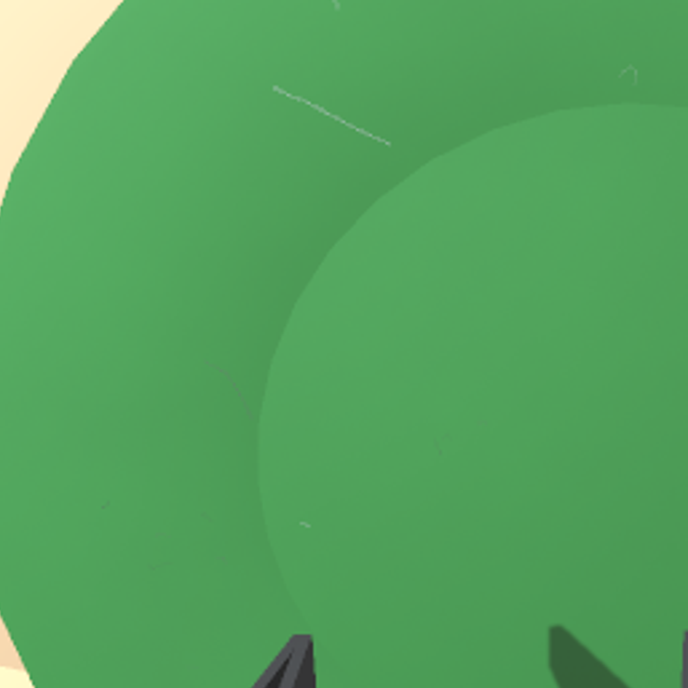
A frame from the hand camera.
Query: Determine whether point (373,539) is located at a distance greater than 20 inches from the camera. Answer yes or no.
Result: no
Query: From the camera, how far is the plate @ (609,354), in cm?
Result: 19.4 centimetres
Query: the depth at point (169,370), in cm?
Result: 19.9 centimetres
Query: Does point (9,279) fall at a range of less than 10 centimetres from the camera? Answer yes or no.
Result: no
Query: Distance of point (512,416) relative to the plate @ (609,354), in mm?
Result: 24 millimetres
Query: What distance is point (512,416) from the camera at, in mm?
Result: 200 millimetres
